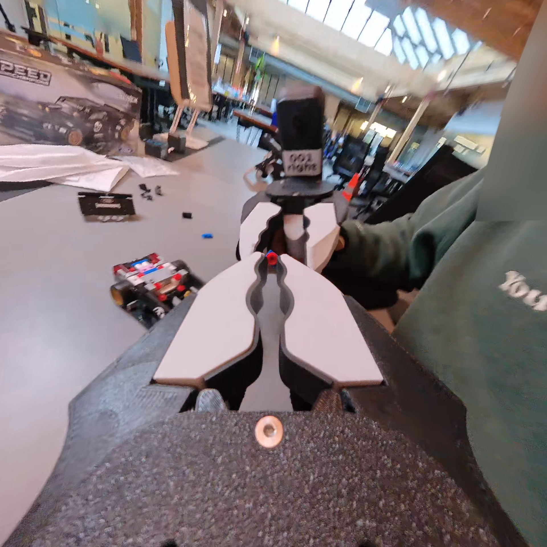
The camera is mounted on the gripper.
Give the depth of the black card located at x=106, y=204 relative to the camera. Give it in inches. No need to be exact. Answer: About 13 inches.
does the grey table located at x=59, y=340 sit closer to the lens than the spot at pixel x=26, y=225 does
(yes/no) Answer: Yes.
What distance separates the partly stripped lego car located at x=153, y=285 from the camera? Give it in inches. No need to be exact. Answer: About 9 inches.
